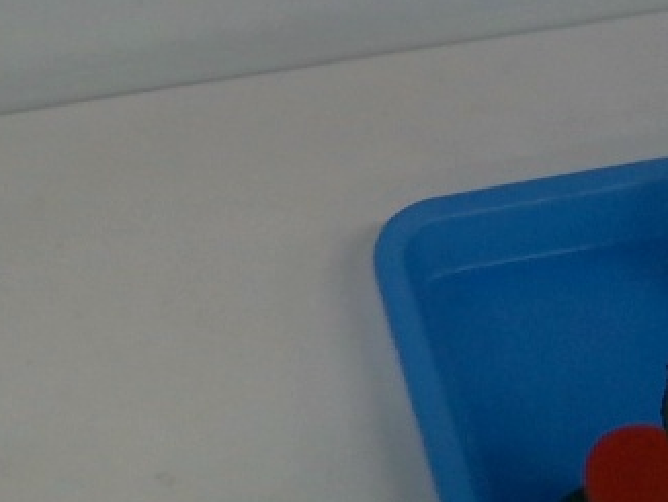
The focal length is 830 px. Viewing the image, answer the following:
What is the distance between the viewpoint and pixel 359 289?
38.8 centimetres

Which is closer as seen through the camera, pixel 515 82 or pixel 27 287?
pixel 27 287

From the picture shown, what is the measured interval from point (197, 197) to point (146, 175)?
0.035 meters

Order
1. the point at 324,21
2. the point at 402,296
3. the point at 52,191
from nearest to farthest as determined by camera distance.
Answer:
the point at 402,296 → the point at 52,191 → the point at 324,21

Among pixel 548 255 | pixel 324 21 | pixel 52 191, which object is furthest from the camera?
pixel 324 21

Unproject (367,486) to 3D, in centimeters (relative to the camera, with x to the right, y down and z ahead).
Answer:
(1.2, 9.2, 33.1)

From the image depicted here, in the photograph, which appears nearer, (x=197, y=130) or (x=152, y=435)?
(x=152, y=435)

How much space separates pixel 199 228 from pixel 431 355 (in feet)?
0.482

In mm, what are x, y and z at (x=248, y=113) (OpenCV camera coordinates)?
(-49, -79, 469)

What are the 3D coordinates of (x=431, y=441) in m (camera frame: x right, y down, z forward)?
(0.034, 0.069, 0.308)

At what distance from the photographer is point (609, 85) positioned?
466 millimetres

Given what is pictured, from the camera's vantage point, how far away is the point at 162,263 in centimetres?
40.5

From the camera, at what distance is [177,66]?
50.5 centimetres

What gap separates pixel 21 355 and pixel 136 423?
0.227 ft

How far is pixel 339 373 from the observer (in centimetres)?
36.2

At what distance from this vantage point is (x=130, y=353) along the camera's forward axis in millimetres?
373

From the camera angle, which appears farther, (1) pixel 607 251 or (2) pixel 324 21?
(2) pixel 324 21

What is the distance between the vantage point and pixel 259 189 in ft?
1.414

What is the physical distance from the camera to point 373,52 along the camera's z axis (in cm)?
52.0

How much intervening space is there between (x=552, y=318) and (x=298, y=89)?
201 millimetres

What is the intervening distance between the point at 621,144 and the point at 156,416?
270 mm

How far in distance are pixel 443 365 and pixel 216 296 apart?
110 mm

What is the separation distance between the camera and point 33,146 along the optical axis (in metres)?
0.460
